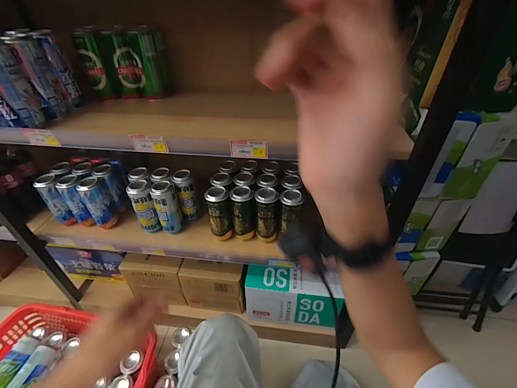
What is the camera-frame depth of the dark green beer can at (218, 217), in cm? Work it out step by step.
Opposite edges: (215, 186), (222, 241)
True size across the view: about 15.5 cm
Size in the image = sqrt((222 - 215)^2 + (241 - 186)^2) = 55 px
Focal length: about 260 px
Depth = focal length * true size / size in the image = 260 * 15.5 / 55 = 73.3 cm
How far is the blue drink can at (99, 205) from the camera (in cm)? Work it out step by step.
Opposite edges: (85, 177), (109, 228)
True size across the view: about 16.8 cm
Size in the image = sqrt((109 - 85)^2 + (228 - 177)^2) = 56 px
Depth = focal length * true size / size in the image = 260 * 16.8 / 56 = 78.0 cm
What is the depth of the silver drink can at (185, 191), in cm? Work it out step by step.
Opposite edges: (179, 169), (196, 220)
True size across the view: about 16.1 cm
Size in the image = sqrt((196 - 179)^2 + (220 - 169)^2) = 54 px
Depth = focal length * true size / size in the image = 260 * 16.1 / 54 = 77.5 cm
